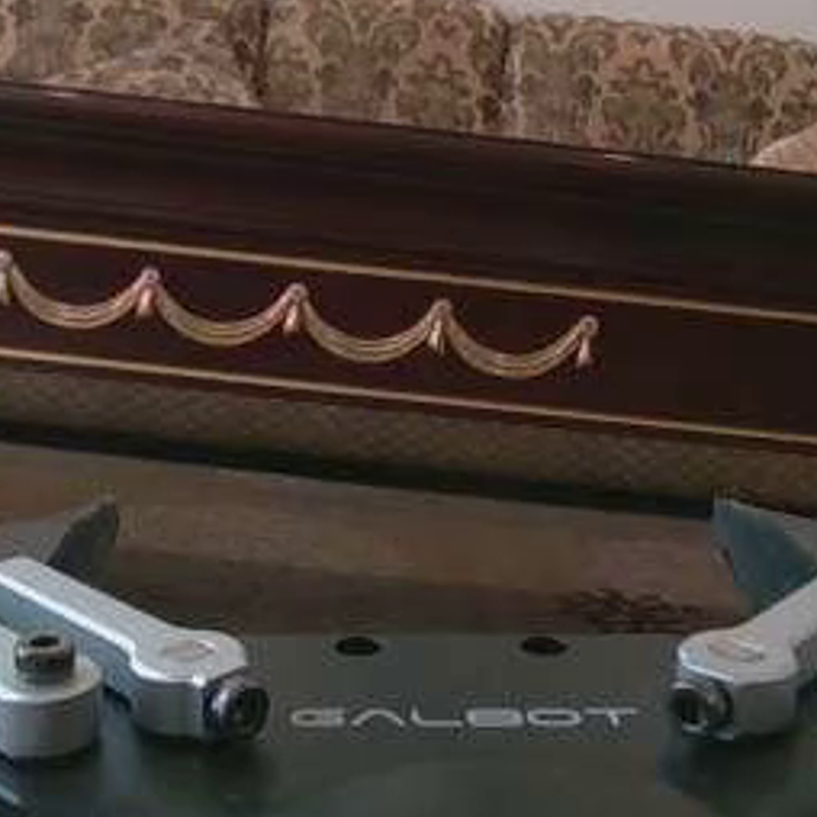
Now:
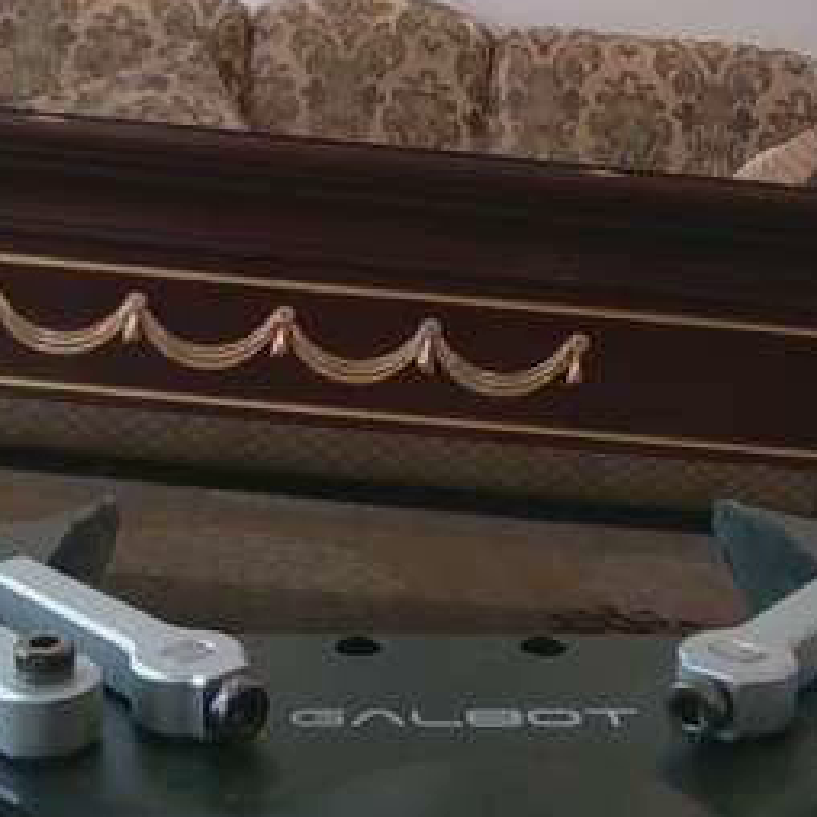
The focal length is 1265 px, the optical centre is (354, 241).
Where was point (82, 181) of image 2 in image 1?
[98, 157]
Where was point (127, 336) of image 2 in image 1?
[140, 311]
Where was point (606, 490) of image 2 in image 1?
[613, 476]
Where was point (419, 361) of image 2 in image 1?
[430, 341]
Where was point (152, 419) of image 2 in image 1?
[162, 398]
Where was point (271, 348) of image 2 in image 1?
[284, 326]
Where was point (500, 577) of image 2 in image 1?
[506, 560]
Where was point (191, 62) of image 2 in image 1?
[205, 43]
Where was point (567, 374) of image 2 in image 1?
[577, 356]
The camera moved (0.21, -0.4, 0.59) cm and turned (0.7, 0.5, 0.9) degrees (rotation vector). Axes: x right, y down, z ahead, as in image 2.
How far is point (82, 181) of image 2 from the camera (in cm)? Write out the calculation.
Same point in image 1: (98, 157)
Lens distortion: small
Corrected for the turn = (98, 157) rotated by (-0.7, -0.5, -0.9) degrees = (86, 176)
Shift in y = 176 - 181 = -5 px, too small to triangulate
Depth ≈ 92.4 cm
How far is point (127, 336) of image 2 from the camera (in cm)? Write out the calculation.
Same point in image 1: (140, 311)
Lens distortion: small
Corrected for the turn = (140, 311) rotated by (-0.7, -0.5, -0.9) degrees = (130, 330)
Shift in y = 330 - 336 = -6 px, too small to triangulate
Depth ≈ 93.9 cm
